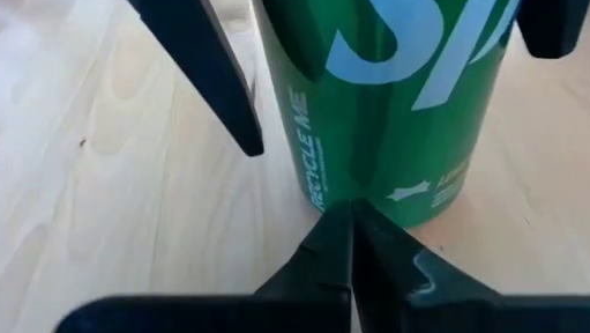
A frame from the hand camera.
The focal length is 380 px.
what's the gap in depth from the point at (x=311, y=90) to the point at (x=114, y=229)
75 millimeters

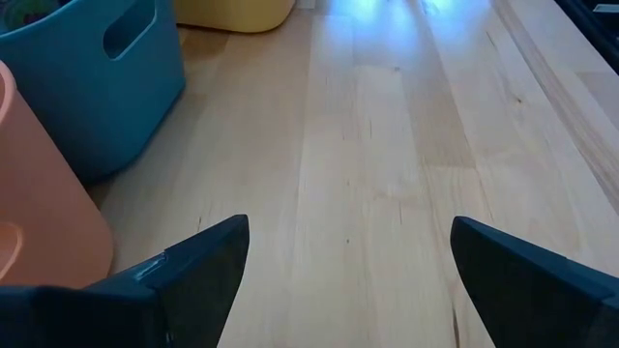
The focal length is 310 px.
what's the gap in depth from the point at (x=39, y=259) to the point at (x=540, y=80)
187 millimeters

